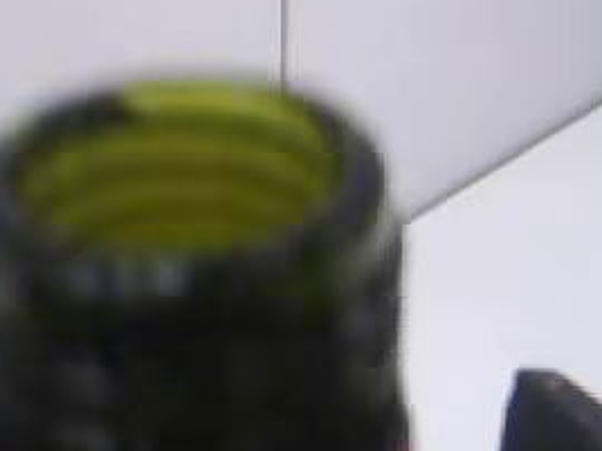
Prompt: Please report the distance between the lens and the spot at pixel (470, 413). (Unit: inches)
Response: 16.7 in.

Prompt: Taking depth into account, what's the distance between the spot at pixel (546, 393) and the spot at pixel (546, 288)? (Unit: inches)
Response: 15.5 in.

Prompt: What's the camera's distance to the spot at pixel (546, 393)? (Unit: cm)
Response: 11.3 cm.

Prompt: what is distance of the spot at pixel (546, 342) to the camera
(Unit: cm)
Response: 46.4 cm.

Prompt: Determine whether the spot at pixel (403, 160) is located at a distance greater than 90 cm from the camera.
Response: Nope.

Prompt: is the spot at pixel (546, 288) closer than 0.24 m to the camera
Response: Nope.

